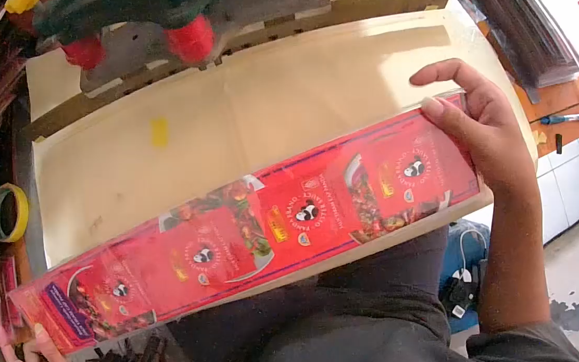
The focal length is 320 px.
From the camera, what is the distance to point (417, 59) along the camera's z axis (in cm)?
36.6

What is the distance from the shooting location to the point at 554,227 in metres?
1.140

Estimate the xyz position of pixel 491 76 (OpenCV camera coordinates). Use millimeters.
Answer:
(274, -148, 357)

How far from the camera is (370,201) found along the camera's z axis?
286 mm

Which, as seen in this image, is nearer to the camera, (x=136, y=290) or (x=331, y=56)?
(x=136, y=290)

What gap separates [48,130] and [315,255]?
15.13 inches

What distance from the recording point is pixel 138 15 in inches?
8.06

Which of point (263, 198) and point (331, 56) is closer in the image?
point (263, 198)

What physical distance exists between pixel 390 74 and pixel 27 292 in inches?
20.26

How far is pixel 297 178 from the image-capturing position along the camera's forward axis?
0.280 metres

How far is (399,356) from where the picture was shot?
0.936ft

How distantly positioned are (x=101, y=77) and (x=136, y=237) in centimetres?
15.9

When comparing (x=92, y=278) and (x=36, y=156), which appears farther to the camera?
(x=36, y=156)

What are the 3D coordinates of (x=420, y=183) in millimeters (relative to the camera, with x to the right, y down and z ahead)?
(122, 1, 283)

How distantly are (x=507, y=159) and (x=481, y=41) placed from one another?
0.235 m

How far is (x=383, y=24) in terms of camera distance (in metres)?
0.378

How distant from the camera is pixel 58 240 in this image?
34.6cm

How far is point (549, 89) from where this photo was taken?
0.362 meters

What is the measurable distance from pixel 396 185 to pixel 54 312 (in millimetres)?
406

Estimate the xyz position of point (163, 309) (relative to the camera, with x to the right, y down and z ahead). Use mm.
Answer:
(-134, 133, 299)

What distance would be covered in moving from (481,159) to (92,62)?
367 millimetres
